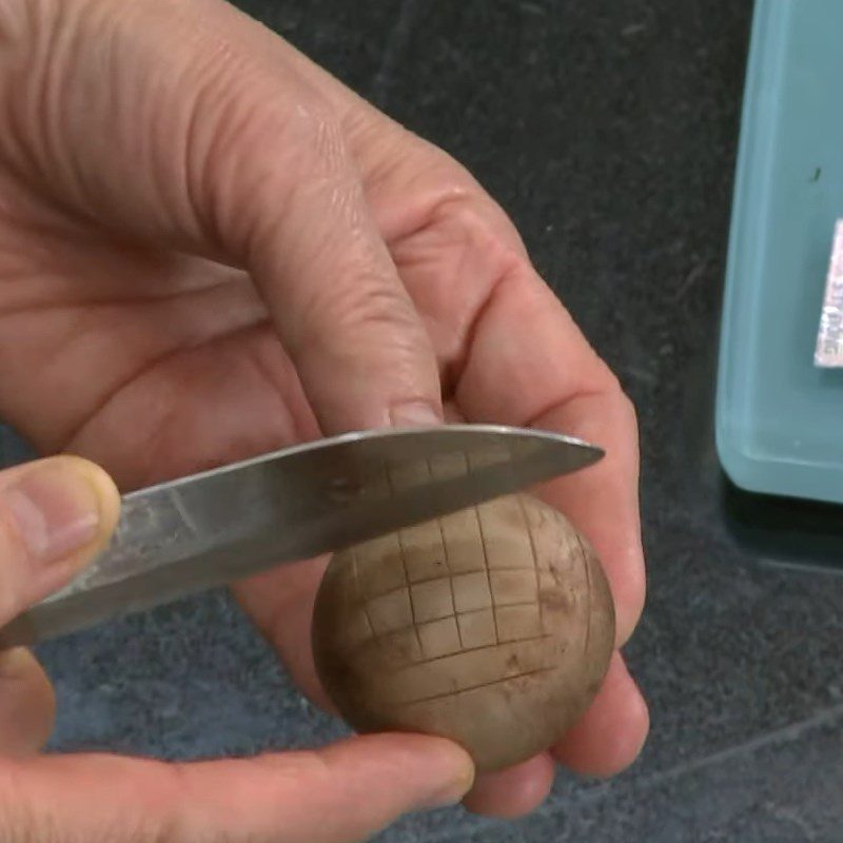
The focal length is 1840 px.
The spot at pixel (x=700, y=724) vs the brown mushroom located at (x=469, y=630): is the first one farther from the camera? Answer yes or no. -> Yes.
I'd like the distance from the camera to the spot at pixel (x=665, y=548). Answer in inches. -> 17.2
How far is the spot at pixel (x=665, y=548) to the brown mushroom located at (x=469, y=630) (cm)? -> 14.0
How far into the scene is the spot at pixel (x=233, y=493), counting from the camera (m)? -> 0.279
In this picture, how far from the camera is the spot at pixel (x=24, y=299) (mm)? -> 378
